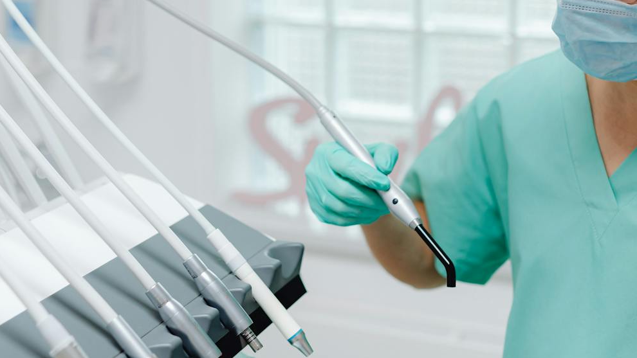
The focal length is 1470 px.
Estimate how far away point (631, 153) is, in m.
1.29
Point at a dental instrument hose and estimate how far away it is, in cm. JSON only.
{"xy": [326, 112], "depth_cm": 122.1}
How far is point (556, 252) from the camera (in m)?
1.30
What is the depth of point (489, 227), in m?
1.41
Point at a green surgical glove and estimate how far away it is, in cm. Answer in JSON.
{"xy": [349, 184], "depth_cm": 124.0}
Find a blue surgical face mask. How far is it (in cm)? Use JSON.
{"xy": [620, 33], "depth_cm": 120.4}
